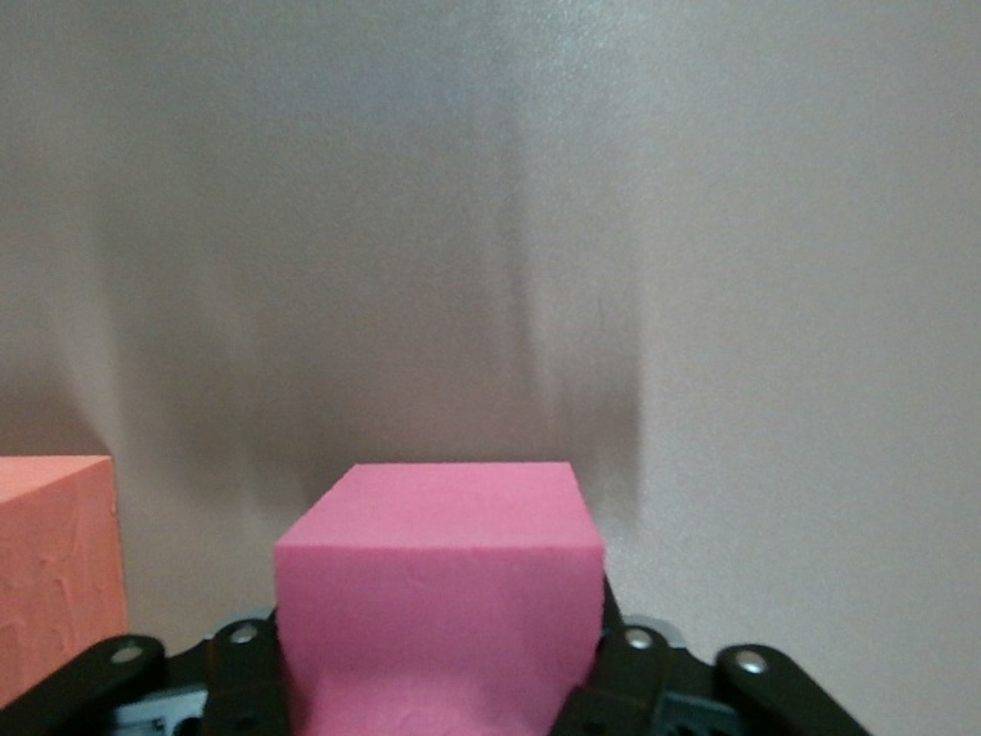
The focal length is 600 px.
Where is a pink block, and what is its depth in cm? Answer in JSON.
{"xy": [440, 586], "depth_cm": 10.9}
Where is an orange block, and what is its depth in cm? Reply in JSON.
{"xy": [63, 598], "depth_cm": 15.1}
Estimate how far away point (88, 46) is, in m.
0.155
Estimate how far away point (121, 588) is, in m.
0.172
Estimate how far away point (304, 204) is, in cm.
16.0
